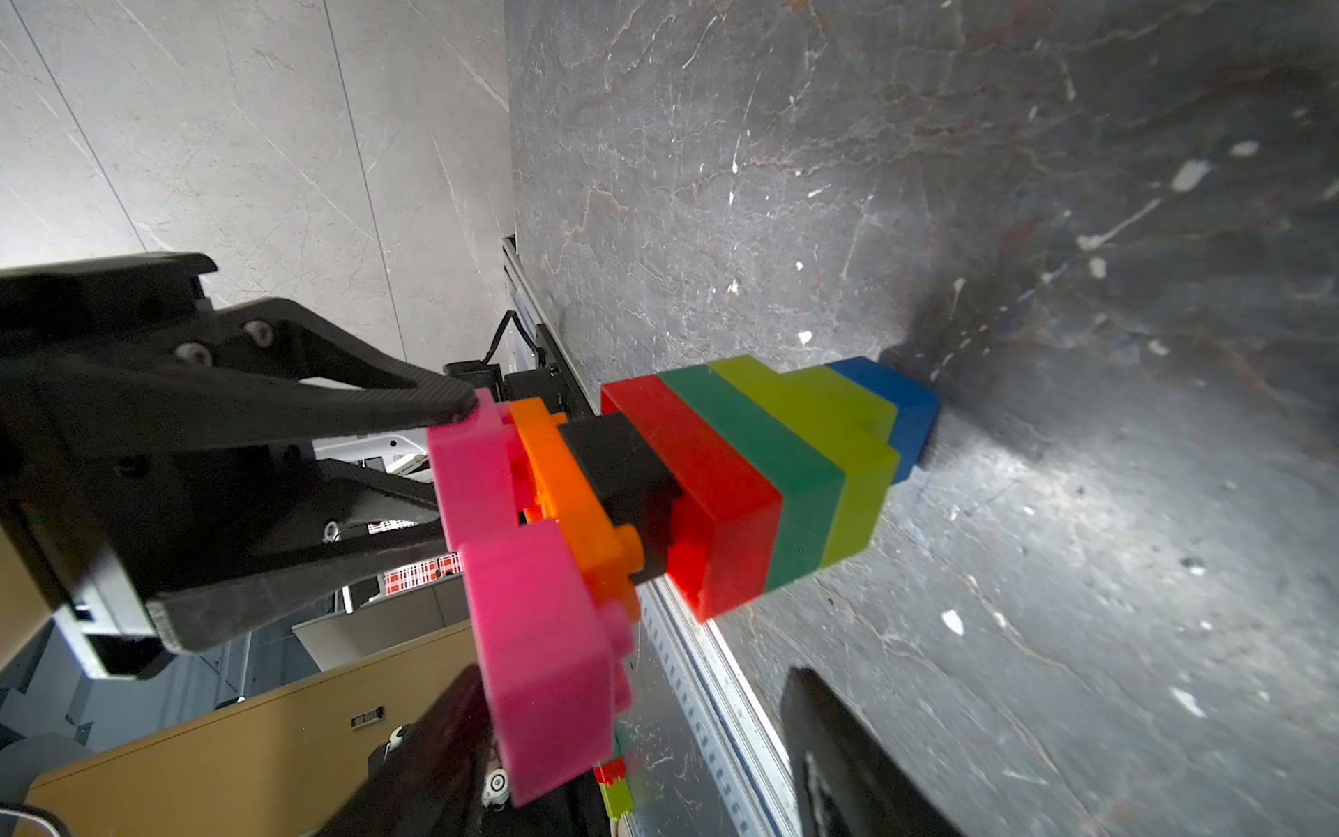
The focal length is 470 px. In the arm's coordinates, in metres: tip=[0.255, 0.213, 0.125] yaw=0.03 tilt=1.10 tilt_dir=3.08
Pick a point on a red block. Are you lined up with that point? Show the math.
Red block: pixel (727, 510)
Going straight down, the gripper lands at: (648, 688)
Gap right in the picture ≈ -0.019 m (measured in the arm's xy plane; from this camera angle, the point appears right of the landing spot)
Gap up in the picture ≈ 0.020 m
Picture right, in the arm's axes = (cos(yaw), sin(yaw)) = (cos(0.03), sin(0.03)) = (1.000, 0.030)
Picture up, in the arm's axes = (-sin(yaw), cos(yaw)) = (-0.030, 1.000)
Move = gap right * picture right + gap up * picture up = -0.019 * (1.000, 0.030) + 0.020 * (-0.030, 1.000) = (-0.020, 0.019) m
Target = tip + move = (0.255, 0.213) + (-0.020, 0.019) = (0.235, 0.232) m
Distance to move = sqrt((-0.020)^2 + 0.019^2) = 0.028 m
Lined up (within 0.02 m)? 0.028 >= 0.02, so no
